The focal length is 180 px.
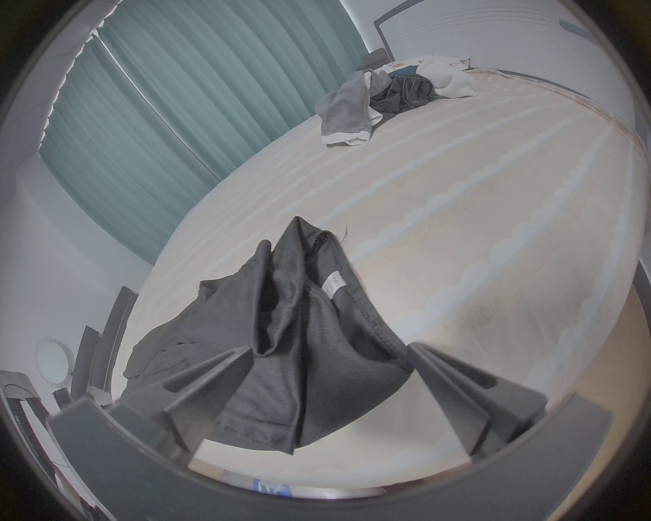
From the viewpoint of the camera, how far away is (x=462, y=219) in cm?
12.2

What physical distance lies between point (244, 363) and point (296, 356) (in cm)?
3.6

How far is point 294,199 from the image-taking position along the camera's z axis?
11.01 inches

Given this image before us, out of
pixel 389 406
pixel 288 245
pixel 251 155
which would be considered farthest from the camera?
pixel 251 155

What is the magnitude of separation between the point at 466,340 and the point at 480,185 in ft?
0.482

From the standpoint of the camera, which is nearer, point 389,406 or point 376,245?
point 389,406

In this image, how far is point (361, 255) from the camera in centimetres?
15.3

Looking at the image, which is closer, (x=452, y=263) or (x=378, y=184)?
(x=452, y=263)

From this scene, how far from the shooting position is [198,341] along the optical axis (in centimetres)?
15.5

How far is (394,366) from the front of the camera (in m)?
0.087

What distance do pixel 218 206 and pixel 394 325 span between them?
68.9cm

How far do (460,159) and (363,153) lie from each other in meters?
0.160

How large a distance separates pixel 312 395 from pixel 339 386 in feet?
0.061

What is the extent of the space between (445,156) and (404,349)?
225 millimetres

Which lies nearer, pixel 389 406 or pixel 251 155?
pixel 389 406

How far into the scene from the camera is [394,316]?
0.111 metres

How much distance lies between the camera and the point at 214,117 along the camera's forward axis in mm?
1017

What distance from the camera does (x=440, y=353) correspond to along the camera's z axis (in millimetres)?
70

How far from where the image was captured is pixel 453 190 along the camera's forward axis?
142 millimetres

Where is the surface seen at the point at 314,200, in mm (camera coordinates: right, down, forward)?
(-15, -88, 248)

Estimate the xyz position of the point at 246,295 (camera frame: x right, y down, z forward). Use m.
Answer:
(-0.074, 0.032, 0.155)

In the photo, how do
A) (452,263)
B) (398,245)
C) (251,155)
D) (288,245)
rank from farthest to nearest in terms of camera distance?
(251,155)
(288,245)
(398,245)
(452,263)

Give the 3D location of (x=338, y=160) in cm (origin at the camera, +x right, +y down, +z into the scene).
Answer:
(2.4, -18.5, 29.6)
